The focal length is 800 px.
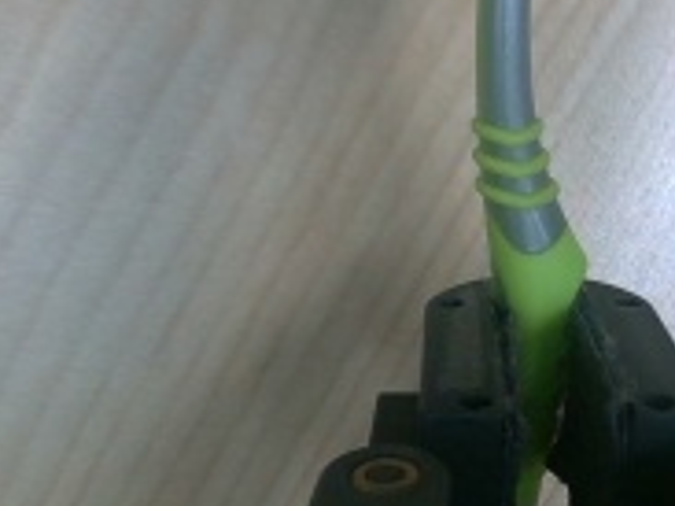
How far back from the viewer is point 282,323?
0.13m

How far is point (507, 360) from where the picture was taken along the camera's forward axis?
0.301 feet

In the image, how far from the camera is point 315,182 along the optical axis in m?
0.13

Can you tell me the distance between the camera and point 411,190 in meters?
0.13

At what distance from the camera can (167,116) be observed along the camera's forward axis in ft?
0.44

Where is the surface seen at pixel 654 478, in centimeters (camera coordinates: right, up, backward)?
(3.1, -2.2, -7.2)

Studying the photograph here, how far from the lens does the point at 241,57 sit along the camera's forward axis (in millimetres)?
131

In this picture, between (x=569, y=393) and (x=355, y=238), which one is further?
(x=355, y=238)

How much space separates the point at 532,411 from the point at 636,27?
65 mm

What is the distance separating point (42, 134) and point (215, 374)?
0.152ft

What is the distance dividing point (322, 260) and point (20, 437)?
0.194ft

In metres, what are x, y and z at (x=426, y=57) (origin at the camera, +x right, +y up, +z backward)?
(0.014, 0.031, -0.128)

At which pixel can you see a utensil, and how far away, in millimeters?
(514,160), 88 millimeters

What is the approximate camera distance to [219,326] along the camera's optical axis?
0.444 feet

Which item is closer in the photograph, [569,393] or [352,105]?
[569,393]

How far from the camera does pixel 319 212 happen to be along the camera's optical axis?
0.13 meters
